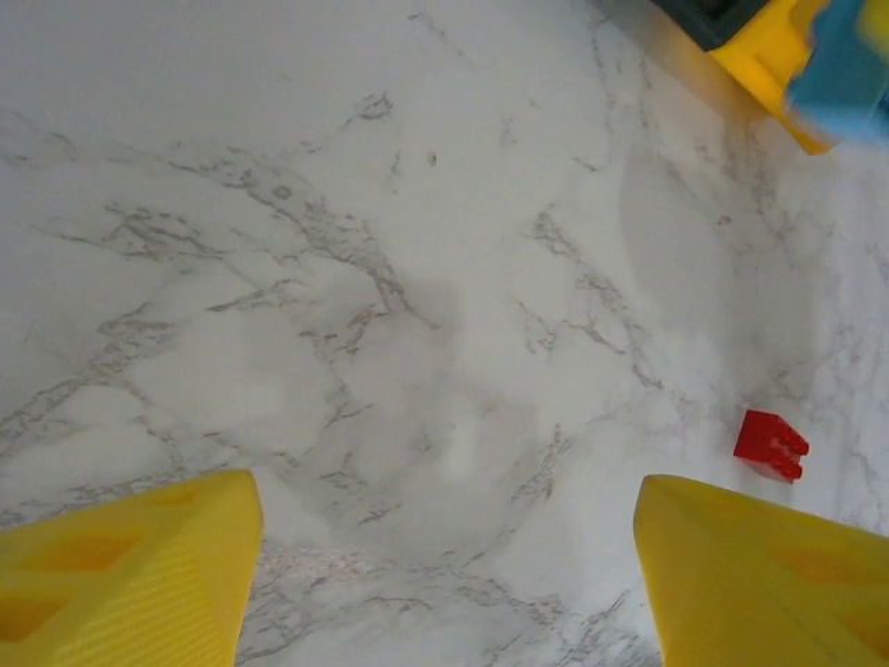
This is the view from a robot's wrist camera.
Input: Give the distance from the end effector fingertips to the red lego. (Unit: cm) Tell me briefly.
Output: Distance from the fingertips to the red lego: 31.0 centimeters.
